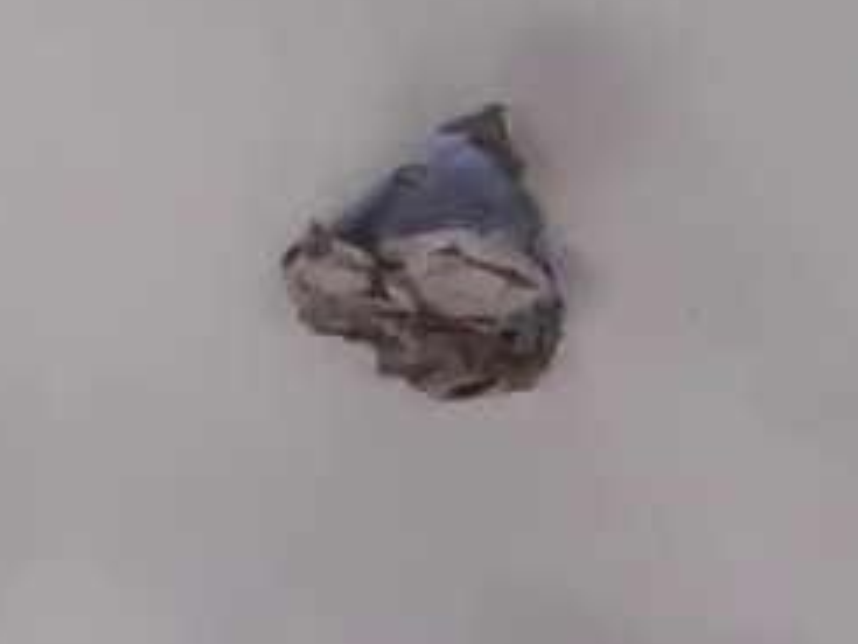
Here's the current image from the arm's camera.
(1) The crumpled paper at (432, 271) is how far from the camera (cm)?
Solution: Roughly 21.6 centimetres from the viewpoint.
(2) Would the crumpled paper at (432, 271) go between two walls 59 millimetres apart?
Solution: yes
